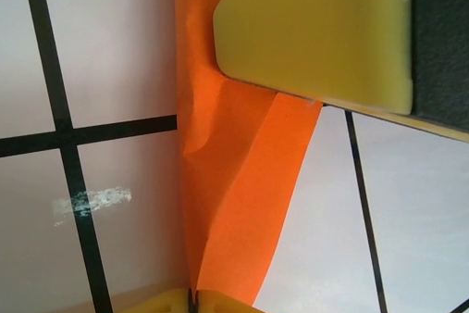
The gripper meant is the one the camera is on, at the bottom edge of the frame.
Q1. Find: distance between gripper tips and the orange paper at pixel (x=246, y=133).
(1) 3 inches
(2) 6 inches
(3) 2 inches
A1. 3

